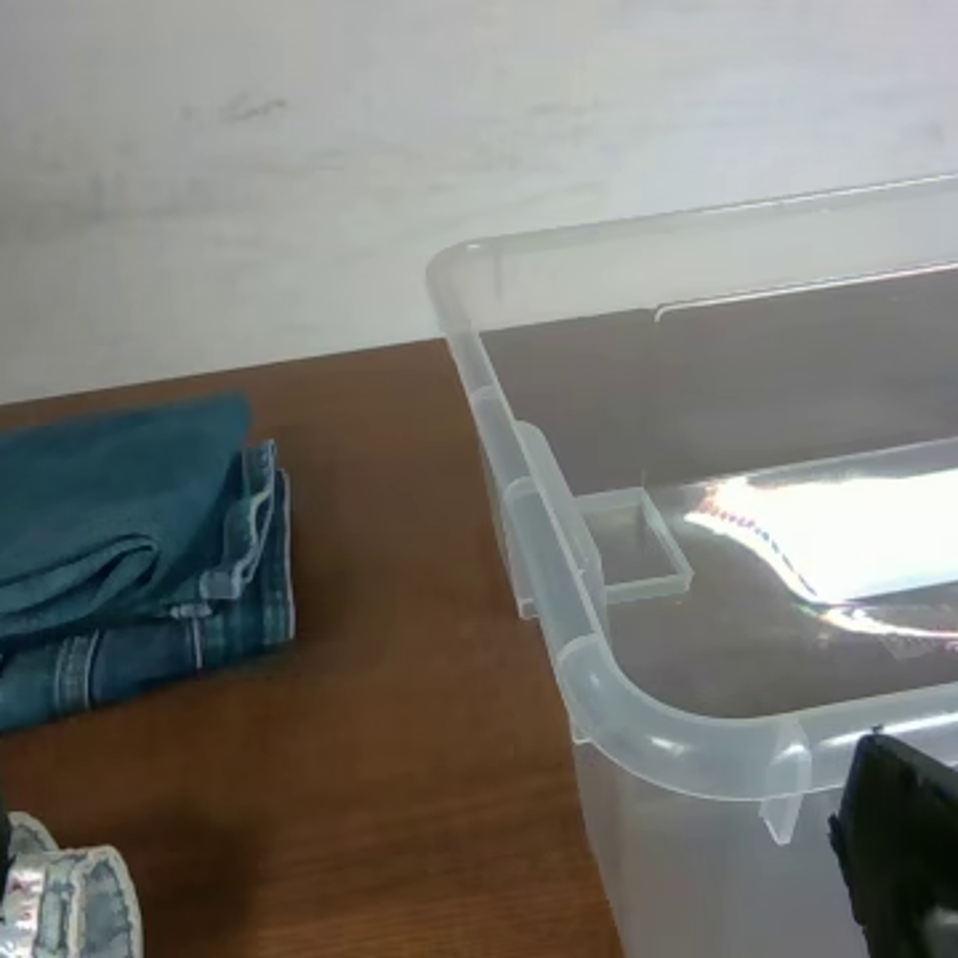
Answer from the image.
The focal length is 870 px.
To lose sight of the container at (874, 411) as quickly as possible by panning, which way should the camera go, left or right?
Answer: left
Suppose a sheet of paper hides the photo's left half. Would most of the container at (874, 411) be hidden?
Answer: no
